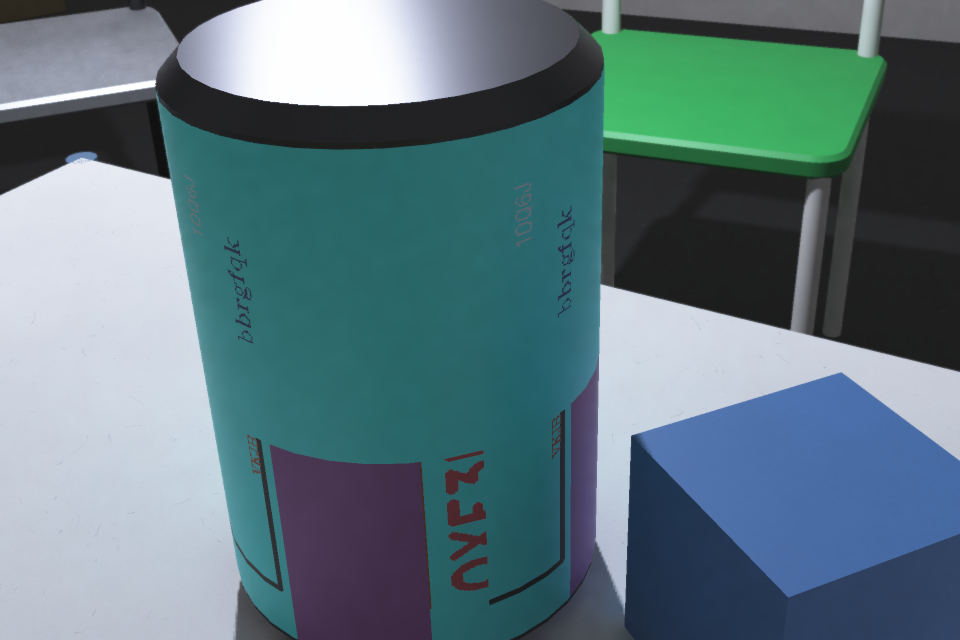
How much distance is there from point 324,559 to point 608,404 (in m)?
0.11

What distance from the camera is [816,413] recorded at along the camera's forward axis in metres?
0.22

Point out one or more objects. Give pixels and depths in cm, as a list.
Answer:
- can (397, 305): 18.6 cm

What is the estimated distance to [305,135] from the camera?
0.572 ft

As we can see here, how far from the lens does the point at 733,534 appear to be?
191mm

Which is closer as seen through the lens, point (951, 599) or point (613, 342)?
point (951, 599)

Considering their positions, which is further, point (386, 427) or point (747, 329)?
point (747, 329)

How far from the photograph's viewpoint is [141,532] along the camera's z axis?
0.27 meters

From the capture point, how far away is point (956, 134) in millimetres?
2676

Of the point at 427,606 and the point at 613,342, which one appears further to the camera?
the point at 613,342

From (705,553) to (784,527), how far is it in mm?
14

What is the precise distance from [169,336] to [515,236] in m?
0.18

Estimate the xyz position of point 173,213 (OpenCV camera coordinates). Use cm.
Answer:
(-10.2, -3.5, 40.8)

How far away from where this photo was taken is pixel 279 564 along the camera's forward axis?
222 mm

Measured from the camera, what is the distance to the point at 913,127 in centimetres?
271.9

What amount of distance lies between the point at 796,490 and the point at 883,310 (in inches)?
76.12

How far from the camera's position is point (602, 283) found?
82.08 inches

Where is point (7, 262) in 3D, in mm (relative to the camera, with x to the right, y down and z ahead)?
(-146, -18, 381)
